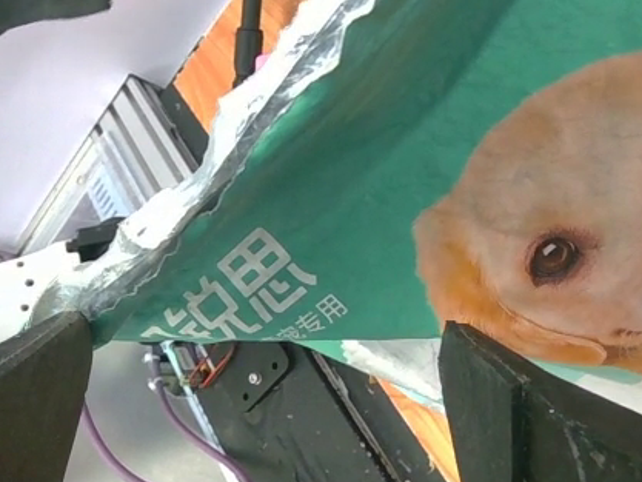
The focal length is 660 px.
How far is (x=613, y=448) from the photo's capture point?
0.08 meters

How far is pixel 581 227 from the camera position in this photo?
142 mm

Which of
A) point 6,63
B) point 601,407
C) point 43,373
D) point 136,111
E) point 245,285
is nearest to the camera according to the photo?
point 601,407

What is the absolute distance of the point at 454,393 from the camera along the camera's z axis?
134 millimetres

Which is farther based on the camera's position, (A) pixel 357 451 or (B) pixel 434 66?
(A) pixel 357 451

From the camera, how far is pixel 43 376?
118 millimetres

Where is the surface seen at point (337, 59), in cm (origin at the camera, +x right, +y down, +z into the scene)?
(0.2, -2.5, 9.2)

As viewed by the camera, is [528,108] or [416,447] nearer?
[528,108]

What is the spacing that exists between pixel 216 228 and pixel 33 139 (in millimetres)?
698

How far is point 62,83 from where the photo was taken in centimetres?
71.0

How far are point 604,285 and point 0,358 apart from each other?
127 millimetres

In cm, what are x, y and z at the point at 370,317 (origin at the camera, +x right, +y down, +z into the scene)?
(1.2, 1.8, 15.9)

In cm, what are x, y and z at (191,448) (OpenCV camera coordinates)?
(-11.6, 18.6, 58.4)

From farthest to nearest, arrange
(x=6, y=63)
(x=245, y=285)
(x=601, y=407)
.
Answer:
1. (x=6, y=63)
2. (x=245, y=285)
3. (x=601, y=407)

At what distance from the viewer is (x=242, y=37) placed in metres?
0.58

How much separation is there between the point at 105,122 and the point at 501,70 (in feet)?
2.37

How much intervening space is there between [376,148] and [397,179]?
0.01 metres

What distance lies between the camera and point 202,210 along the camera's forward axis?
11.6 cm

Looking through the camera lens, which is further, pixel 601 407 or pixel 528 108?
pixel 528 108

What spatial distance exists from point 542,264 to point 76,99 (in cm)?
68.8

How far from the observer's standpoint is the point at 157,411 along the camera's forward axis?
620 mm

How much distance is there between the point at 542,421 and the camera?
0.09m

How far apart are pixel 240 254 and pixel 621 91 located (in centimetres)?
7.7
